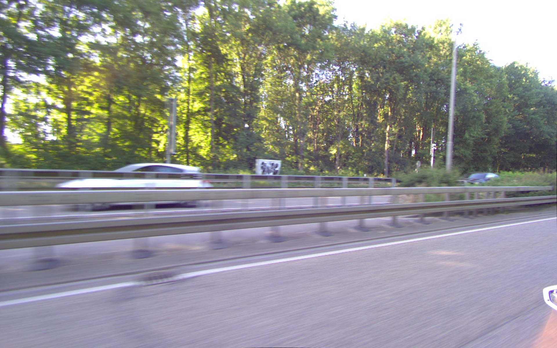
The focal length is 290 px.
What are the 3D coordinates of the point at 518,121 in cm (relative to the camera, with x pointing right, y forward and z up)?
(3672, 4415, 814)

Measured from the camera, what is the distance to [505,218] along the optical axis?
1019 centimetres

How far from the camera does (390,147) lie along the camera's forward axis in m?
42.1

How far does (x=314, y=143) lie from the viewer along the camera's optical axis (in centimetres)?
4049

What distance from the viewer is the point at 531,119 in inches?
1721

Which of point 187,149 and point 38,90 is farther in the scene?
point 187,149

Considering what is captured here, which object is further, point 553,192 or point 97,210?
point 553,192

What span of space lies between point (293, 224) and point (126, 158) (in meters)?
16.8

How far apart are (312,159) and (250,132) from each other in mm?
15095

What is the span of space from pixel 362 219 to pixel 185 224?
4.96 metres

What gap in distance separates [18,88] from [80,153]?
30.7 ft

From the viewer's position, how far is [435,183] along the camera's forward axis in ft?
34.6

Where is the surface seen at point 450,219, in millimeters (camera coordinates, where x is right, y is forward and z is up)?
(5518, 9275, -1358)

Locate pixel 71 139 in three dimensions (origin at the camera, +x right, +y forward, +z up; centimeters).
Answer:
(-1369, 1866, 228)

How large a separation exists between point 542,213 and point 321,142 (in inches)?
1420

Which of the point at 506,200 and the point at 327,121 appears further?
the point at 327,121

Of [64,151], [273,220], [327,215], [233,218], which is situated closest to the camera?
[233,218]

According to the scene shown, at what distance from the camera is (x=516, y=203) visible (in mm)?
12691

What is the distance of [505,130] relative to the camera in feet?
144

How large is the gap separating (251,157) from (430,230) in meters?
20.8

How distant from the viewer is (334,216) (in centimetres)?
668

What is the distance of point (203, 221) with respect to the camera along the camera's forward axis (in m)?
5.16

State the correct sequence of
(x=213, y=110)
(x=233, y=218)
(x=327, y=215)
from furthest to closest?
(x=213, y=110) > (x=327, y=215) > (x=233, y=218)
